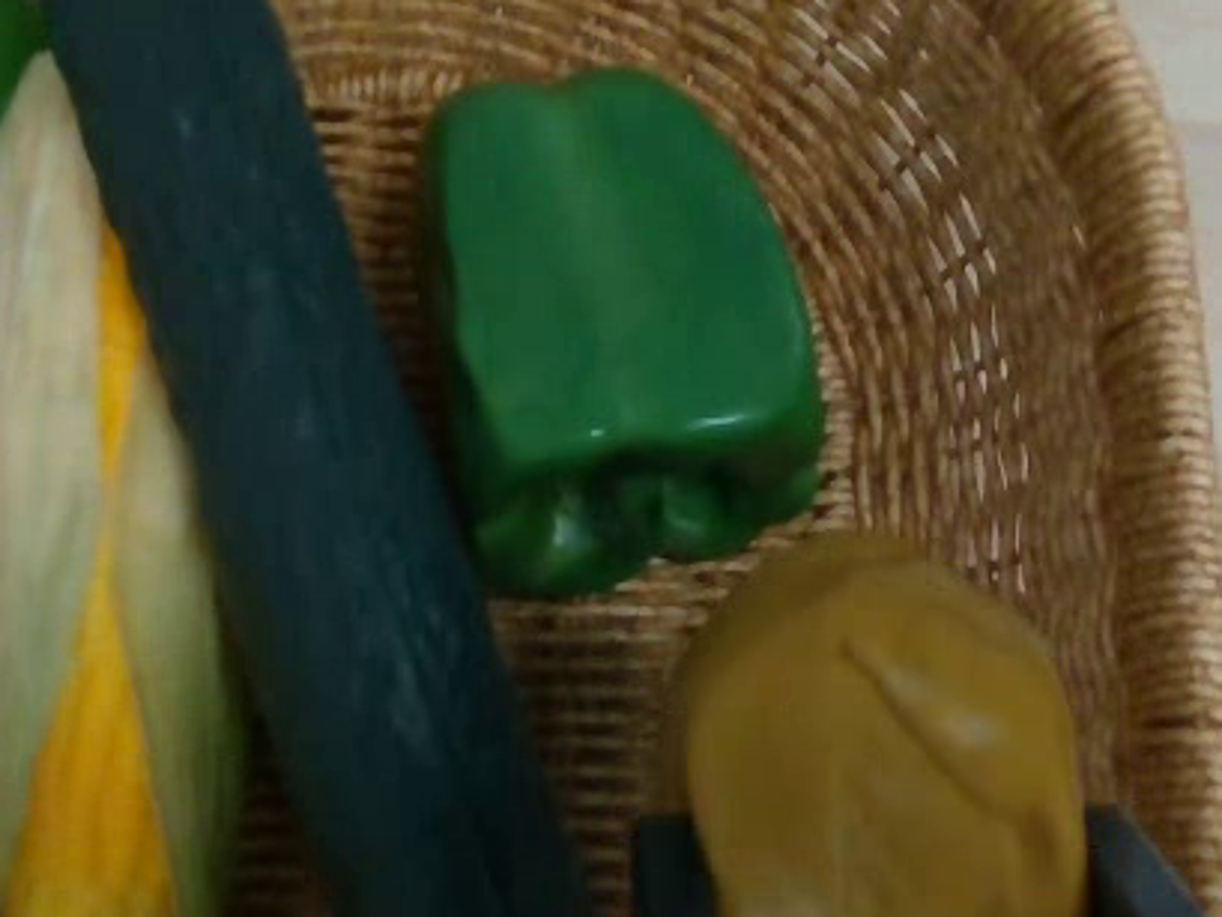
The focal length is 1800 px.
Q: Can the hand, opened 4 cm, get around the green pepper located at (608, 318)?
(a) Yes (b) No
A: (b) No
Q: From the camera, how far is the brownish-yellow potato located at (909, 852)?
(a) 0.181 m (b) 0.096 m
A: (a) 0.181 m
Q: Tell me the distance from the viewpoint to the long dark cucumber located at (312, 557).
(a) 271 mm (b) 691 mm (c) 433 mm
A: (a) 271 mm
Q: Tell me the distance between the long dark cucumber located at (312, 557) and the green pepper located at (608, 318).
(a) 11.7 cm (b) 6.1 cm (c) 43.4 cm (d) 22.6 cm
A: (b) 6.1 cm
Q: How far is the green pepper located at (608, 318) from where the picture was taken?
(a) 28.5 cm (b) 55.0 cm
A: (a) 28.5 cm
